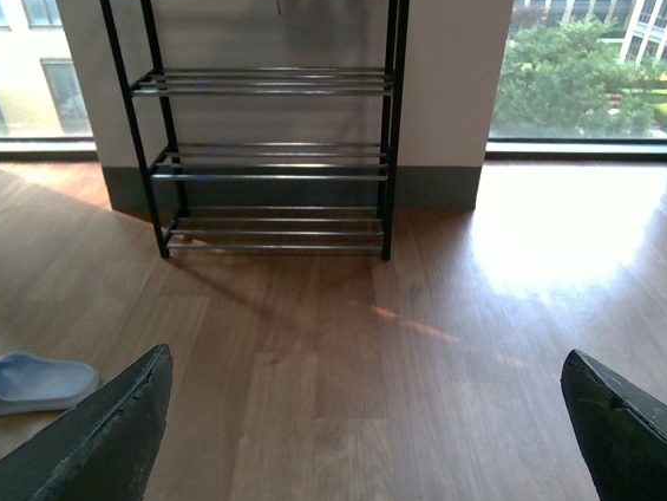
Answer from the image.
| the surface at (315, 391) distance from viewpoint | 72 cm |
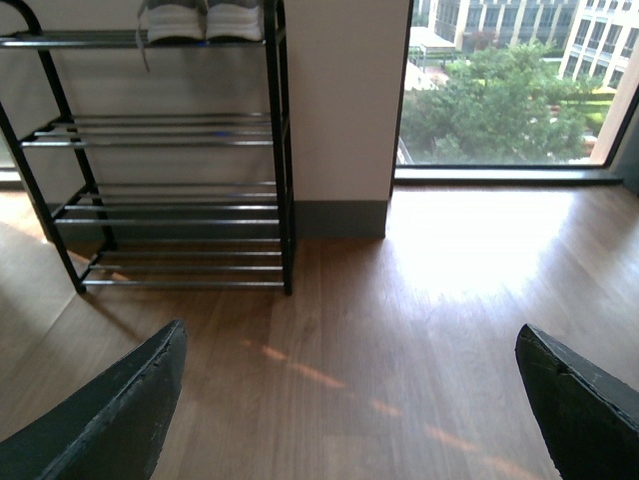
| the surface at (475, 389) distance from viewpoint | 68 cm |
